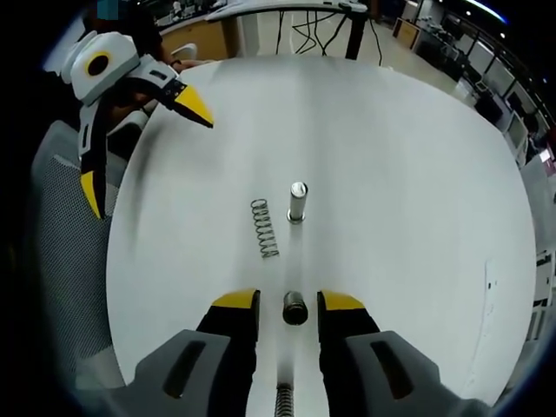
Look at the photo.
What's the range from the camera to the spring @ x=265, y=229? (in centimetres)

17.3 centimetres

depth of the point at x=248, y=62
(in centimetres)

28.1 centimetres

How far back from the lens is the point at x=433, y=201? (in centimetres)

18.1 centimetres

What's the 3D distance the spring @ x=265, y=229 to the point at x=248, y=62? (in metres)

0.350 metres

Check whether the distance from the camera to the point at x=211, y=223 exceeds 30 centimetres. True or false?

false

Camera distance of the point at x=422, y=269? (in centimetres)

15.6 centimetres

